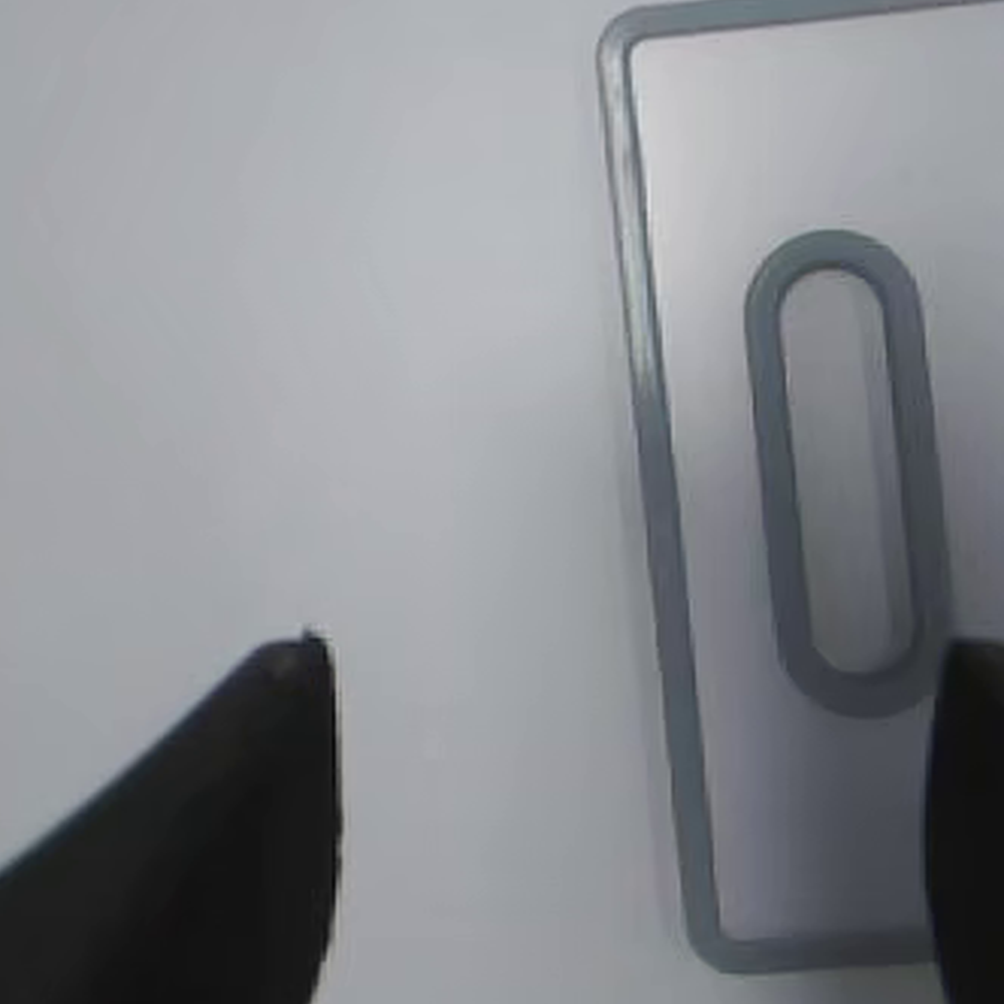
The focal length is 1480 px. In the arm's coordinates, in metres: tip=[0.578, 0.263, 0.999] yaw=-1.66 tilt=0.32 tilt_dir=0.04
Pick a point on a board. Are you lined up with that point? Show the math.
Board: at (978, 373)
Where the gripper would land: (661, 458)
Gap right in the picture ≈ 0.073 m
Gap up in the picture ≈ 0.021 m
Picture right, in the arm's axes = (cos(yaw), sin(yaw)) = (cos(-1.66), sin(-1.66)) = (-0.089, -0.996)
Picture up, in the arm's axes = (-sin(yaw), cos(yaw)) = (0.996, -0.089)
Move = gap right × picture right + gap up × picture up = 0.073 × (-0.089, -0.996) + 0.021 × (0.996, -0.089) = (0.014, -0.075) m
New position = tip + move = (0.578, 0.263) + (0.014, -0.075) = (0.592, 0.188) m
Length of the move = √(0.014² + (-0.075)²) = 0.076 m
Lined up (within 0.02 m)? 0.076 ≥ 0.02, so no
